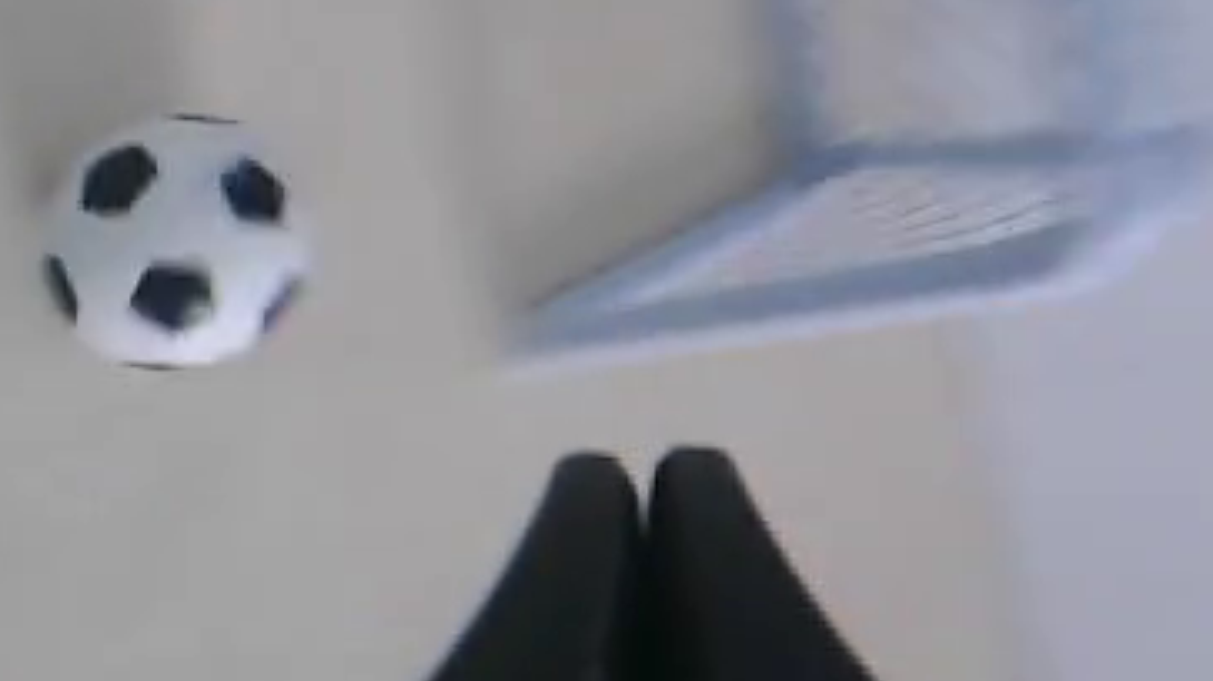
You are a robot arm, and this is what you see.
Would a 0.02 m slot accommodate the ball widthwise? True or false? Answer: False.
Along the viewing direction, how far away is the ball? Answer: 0.243 m.
